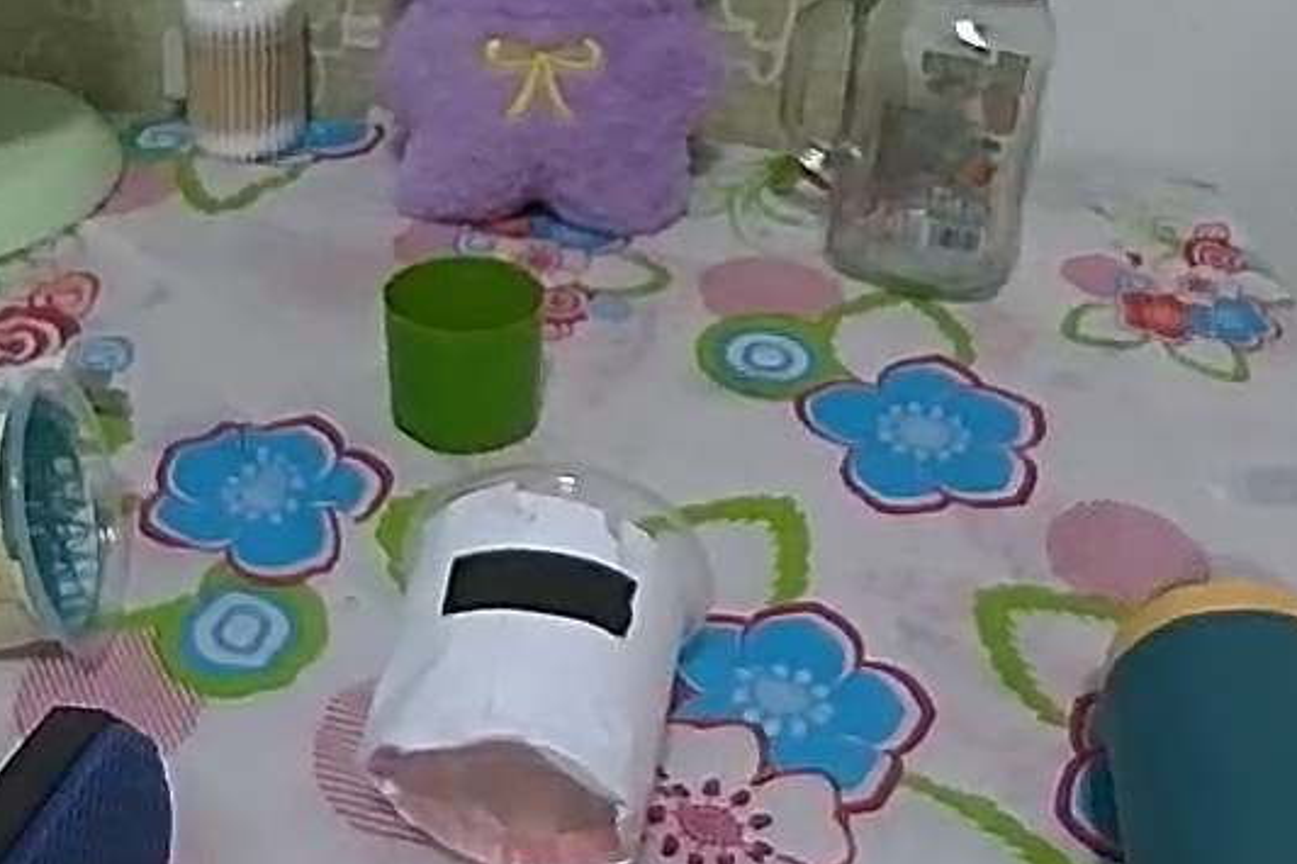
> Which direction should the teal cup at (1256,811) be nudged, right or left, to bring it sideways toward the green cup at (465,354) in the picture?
Left
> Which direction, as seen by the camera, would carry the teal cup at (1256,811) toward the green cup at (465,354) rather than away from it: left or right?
Left
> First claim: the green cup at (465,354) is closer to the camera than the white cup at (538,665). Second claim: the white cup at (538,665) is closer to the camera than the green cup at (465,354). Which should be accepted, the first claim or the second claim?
The second claim
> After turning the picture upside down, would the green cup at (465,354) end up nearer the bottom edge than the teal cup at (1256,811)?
Yes
